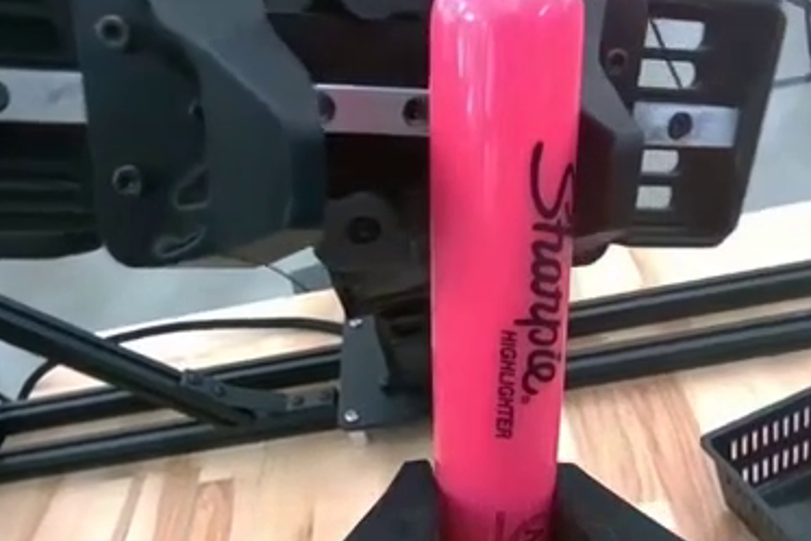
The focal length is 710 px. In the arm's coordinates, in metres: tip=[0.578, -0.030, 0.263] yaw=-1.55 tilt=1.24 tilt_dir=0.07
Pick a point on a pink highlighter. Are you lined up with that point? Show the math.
Pink highlighter: pixel (505, 14)
Going straight down, the gripper lands at: (492, 485)
Offset right in the image ≈ 0.007 m
Offset up in the image ≈ 0.007 m
Image right, in the arm's axes = (cos(yaw), sin(yaw)) = (cos(-1.55), sin(-1.55)) = (0.021, -1.000)
Image up, in the arm's axes = (-sin(yaw), cos(yaw)) = (1.000, 0.021)
Move = offset right × image right + offset up × image up = 0.007 × (0.021, -1.000) + 0.007 × (1.000, 0.021) = (0.007, -0.007) m
Goal = tip + move = (0.578, -0.030) + (0.007, -0.007) = (0.585, -0.037) m
Distance to move = √(0.007² + (-0.007)²) = 0.010 m
Lined up (within 0.02 m)? 0.010 < 0.02, so yes
